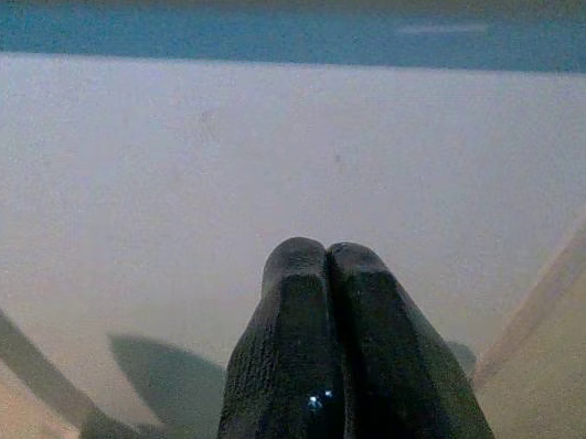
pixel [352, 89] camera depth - 146 millimetres
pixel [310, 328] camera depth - 64 millimetres
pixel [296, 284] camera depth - 73 millimetres
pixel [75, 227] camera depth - 240 millimetres
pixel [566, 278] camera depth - 193 millimetres
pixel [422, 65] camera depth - 135 millimetres
